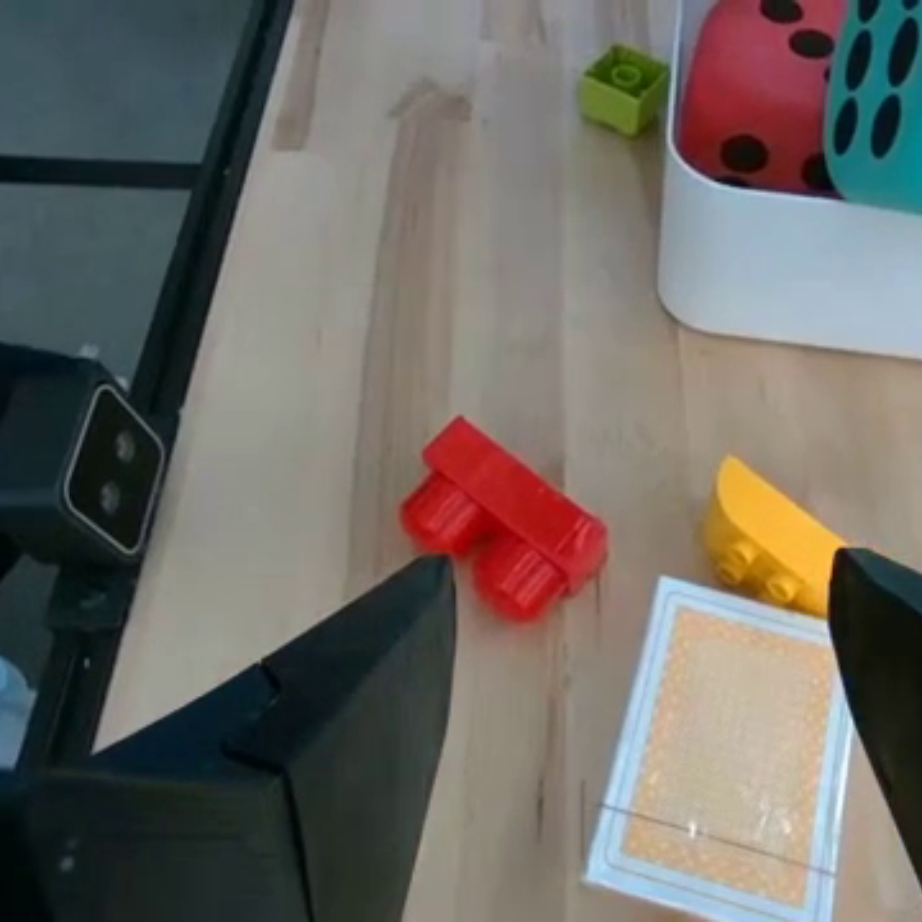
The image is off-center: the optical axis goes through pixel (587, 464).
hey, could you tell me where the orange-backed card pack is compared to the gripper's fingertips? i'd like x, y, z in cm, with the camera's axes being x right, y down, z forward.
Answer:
(2.7, 6.0, 13.4)
